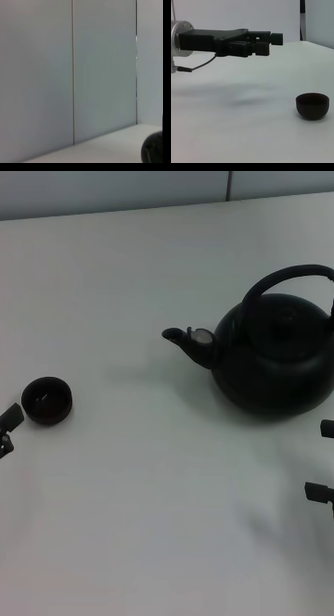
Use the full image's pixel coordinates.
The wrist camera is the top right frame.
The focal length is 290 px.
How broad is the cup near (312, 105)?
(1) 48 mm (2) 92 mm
1

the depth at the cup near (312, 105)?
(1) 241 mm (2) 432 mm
2

